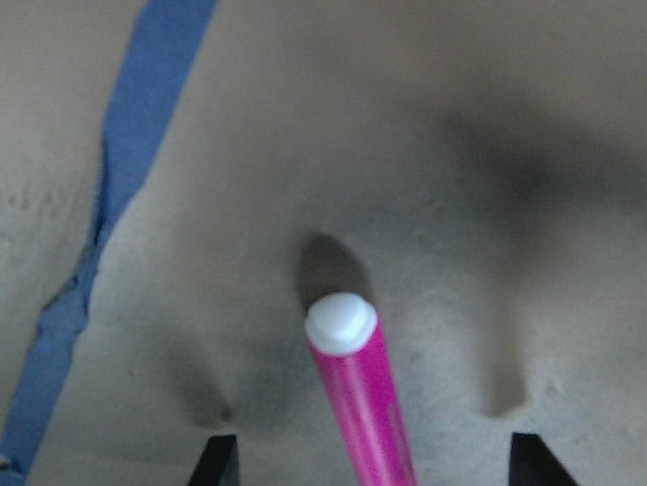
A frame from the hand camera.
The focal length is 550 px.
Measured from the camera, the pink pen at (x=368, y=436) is 12.8 centimeters away.
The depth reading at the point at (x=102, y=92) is 9.1 centimeters.
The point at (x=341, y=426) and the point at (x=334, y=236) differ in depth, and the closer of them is the point at (x=334, y=236).
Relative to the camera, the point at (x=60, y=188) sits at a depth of 10.2 centimeters.
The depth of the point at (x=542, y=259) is 11.2 centimeters.
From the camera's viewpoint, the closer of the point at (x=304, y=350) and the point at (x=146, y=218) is the point at (x=146, y=218).
